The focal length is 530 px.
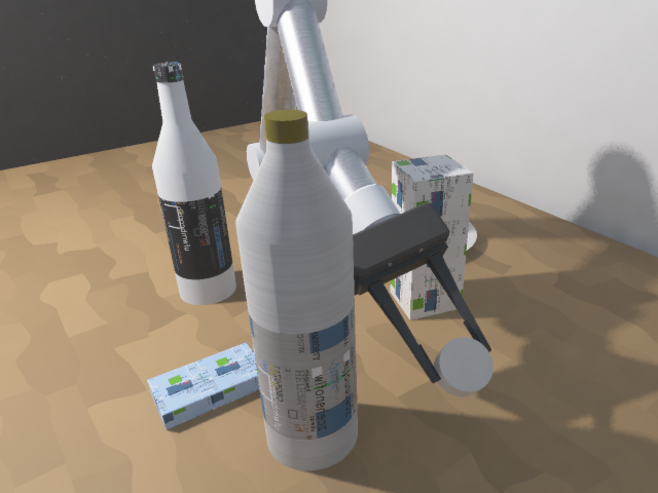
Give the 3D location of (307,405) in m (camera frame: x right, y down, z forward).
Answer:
(-0.017, 0.132, 0.445)

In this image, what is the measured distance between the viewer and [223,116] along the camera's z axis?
4.734ft

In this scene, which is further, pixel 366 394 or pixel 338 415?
pixel 366 394

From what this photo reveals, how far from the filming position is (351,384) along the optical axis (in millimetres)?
465

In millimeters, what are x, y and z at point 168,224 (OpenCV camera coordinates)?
(-198, -27, 679)

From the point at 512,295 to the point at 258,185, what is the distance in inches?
17.89

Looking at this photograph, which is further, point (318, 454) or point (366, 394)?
point (366, 394)

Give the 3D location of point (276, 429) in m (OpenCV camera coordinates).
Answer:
(-0.046, 0.161, 0.473)

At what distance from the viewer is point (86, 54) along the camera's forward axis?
1.219 meters

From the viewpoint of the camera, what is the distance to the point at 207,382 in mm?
563

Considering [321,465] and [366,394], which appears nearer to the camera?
[321,465]

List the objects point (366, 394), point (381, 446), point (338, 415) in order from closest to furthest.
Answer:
point (338, 415) < point (381, 446) < point (366, 394)

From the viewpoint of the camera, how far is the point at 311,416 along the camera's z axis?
0.451m

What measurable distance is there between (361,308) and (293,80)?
0.299 m

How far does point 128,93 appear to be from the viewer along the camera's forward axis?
4.249 feet

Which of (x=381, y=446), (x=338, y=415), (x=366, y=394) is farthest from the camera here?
(x=366, y=394)

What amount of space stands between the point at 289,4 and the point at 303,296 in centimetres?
34.7

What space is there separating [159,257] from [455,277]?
459mm

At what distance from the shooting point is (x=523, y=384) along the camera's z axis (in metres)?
0.560

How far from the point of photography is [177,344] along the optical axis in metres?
0.654

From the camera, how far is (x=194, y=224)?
66.8 centimetres

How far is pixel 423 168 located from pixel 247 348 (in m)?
0.286

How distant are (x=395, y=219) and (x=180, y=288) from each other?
0.357m
